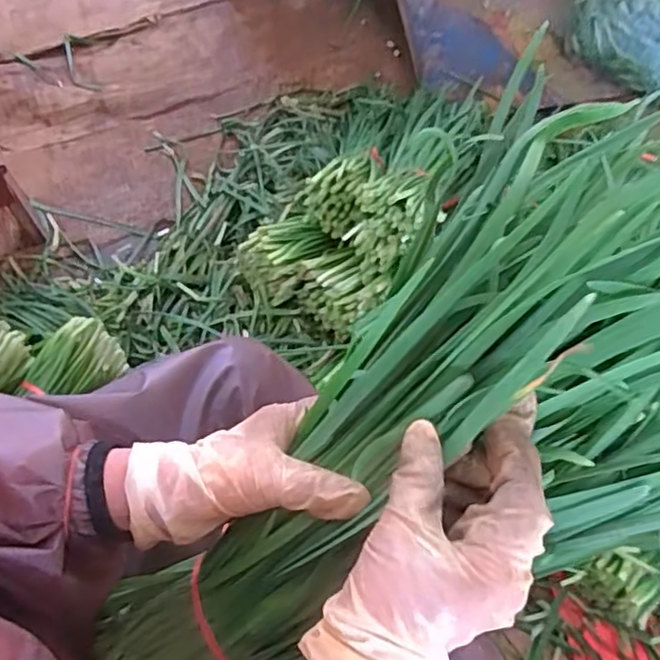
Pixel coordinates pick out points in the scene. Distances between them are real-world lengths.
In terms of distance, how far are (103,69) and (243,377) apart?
875 mm

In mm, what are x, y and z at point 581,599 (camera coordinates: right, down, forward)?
(313, 344, 798)

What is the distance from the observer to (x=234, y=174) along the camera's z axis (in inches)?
40.75

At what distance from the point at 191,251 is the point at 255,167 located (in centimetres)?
18.6

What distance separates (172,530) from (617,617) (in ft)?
2.234

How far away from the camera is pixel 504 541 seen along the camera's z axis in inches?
10.25

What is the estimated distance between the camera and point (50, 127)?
105.6 centimetres

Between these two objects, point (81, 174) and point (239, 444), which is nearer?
point (239, 444)

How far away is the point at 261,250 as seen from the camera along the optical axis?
853 mm

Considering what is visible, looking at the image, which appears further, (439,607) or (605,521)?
(605,521)

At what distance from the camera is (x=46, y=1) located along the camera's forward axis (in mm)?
1183

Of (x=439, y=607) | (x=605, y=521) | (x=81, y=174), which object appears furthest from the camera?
(x=81, y=174)

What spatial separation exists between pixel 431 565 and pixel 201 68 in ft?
3.549

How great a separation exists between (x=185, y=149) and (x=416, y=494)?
912 mm

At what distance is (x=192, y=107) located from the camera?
1.112m

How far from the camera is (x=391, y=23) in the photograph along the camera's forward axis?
1.231 m

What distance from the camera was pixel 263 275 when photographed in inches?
34.58

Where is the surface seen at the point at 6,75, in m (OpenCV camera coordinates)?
(-0.544, -0.417, 1.072)

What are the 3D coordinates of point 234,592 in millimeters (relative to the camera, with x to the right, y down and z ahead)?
(-55, 150, 344)

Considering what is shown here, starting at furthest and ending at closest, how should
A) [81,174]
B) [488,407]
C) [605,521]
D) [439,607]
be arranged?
[81,174]
[605,521]
[488,407]
[439,607]

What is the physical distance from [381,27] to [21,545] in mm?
1157

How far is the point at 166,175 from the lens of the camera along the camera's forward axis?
105.5 cm
